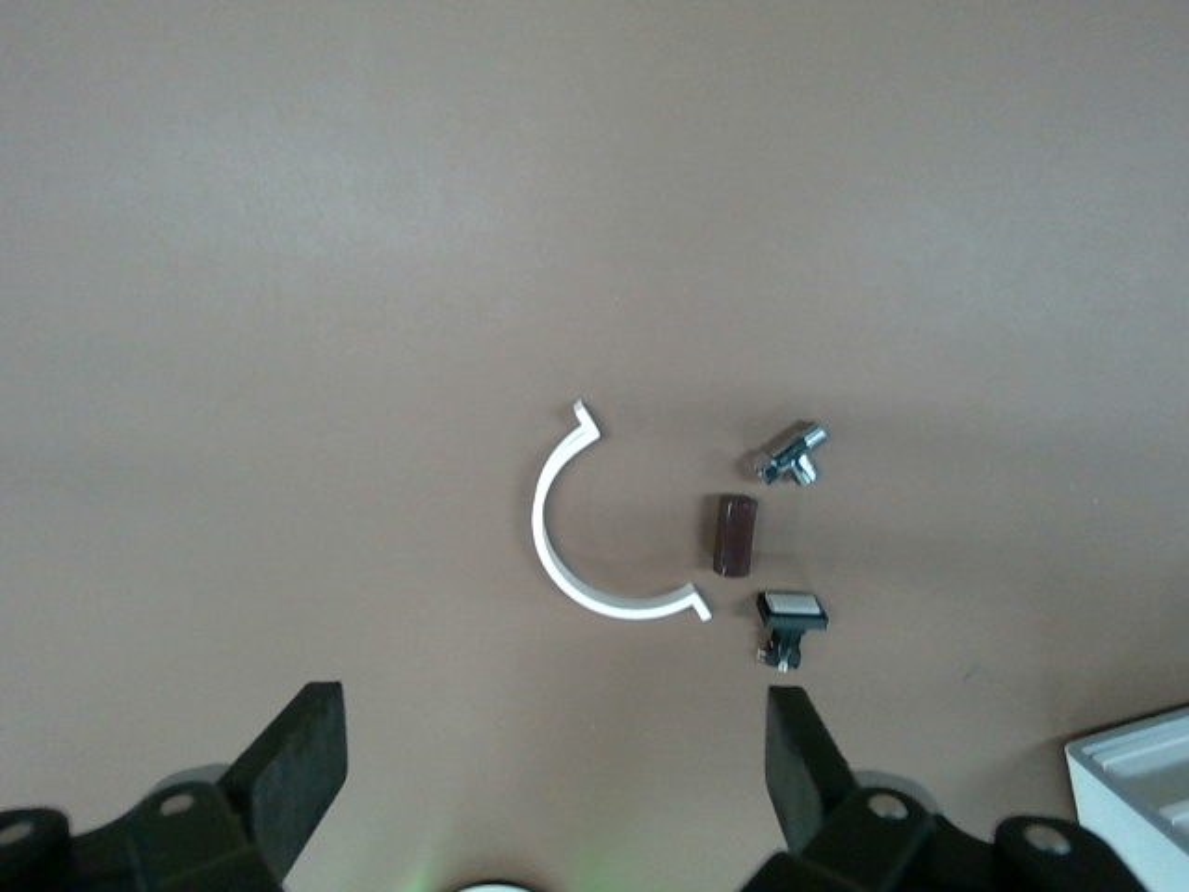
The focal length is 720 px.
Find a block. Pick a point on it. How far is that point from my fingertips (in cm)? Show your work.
Where the fingertips would meet: pixel (555, 726), depth ≈ 16.4 cm
Block: pixel (736, 532), depth ≈ 55.7 cm
Forward = object depth - fingertip depth = 55.7 - 16.4 = 39.3 cm
Right of the fingertips ≈ 11.6 cm
Down from the fingertips ≈ -0.2 cm
Total distance = √(forward² + right² + down²) = √(39.3² + 11.6² + (-0.2)²) = 41.0 cm
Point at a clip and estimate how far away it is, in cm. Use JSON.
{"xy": [543, 515], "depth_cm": 56.9}
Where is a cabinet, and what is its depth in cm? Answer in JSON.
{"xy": [1134, 777], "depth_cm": 61.2}
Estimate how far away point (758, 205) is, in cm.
52.6
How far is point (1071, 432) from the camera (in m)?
0.572
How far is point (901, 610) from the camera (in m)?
0.602
